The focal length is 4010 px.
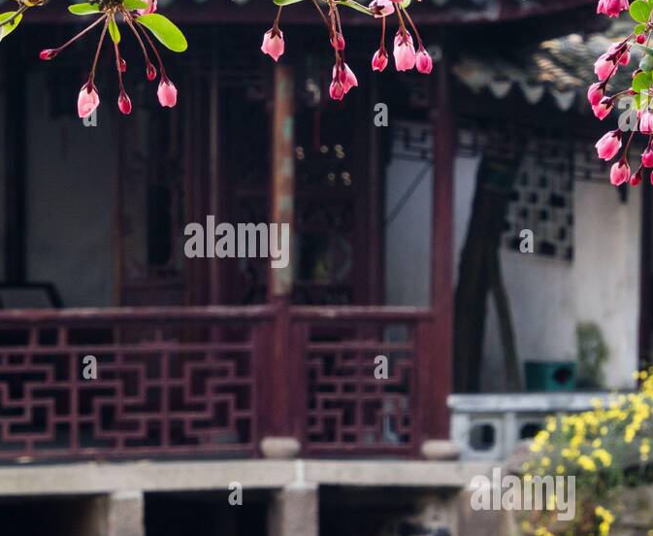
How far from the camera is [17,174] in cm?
2259

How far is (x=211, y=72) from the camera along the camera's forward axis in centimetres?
2033

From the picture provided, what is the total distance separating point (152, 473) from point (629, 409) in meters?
2.48

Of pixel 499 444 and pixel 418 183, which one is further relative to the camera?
pixel 418 183

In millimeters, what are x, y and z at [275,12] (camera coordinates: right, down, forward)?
(-244, -1212, 19006)

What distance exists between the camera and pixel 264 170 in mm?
21501

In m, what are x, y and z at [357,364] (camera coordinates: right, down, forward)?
(0.15, 0.48, 20.01)

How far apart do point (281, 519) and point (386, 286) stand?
18.7ft

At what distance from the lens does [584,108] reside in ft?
70.5

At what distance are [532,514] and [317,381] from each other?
1.24m

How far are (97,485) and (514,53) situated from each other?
12.7 ft

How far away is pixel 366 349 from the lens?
19898mm

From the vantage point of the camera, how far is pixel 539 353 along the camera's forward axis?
24204 millimetres

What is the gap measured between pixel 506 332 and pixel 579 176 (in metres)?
1.09

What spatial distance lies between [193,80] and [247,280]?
1.26 metres

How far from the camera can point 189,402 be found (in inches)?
769

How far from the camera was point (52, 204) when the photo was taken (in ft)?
75.0

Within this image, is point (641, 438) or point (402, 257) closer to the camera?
point (641, 438)

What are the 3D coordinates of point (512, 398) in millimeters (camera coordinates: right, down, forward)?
(949, 665, 20445)

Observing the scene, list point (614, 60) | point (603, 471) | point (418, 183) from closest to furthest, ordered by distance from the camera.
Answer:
point (614, 60) → point (603, 471) → point (418, 183)

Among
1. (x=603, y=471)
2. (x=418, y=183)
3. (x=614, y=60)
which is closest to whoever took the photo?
(x=614, y=60)

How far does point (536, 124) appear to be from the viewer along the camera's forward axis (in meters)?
21.9
